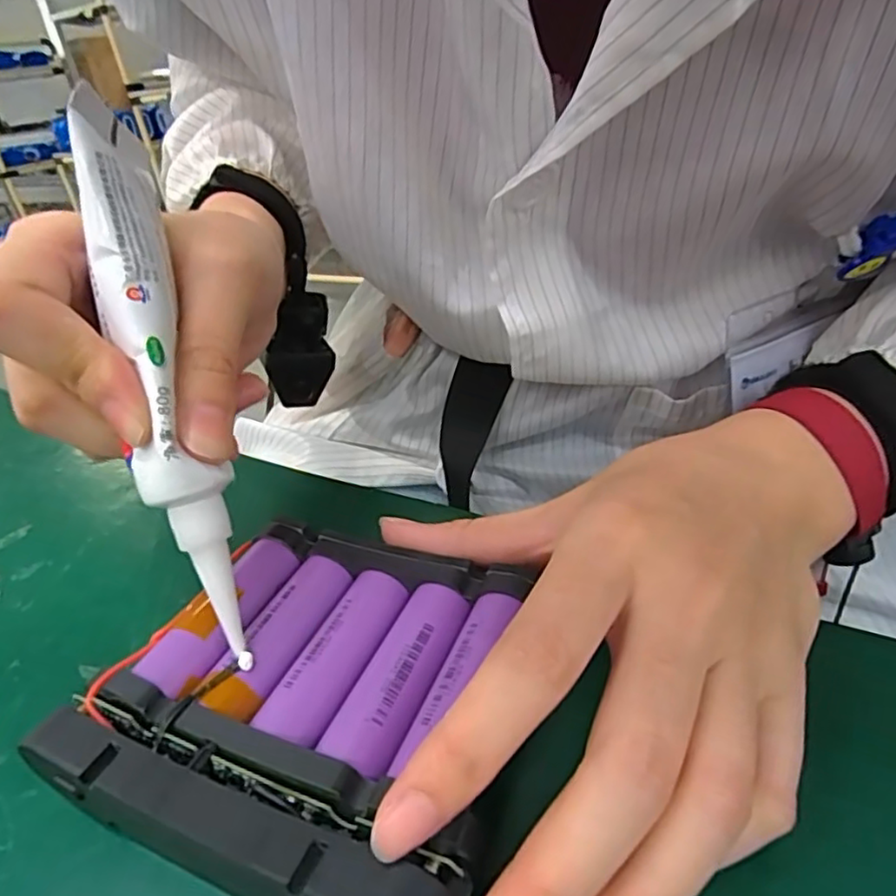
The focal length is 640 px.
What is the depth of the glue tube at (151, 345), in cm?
16.9
